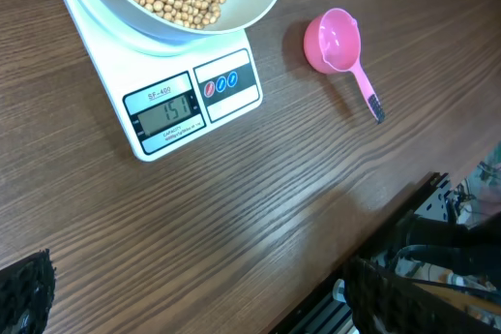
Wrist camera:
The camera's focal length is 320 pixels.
1. offset fingertips→the scoop at pixel [332, 44], gripper frame, all three axes
right 0.16 m / up 0.03 m / forward 0.34 m
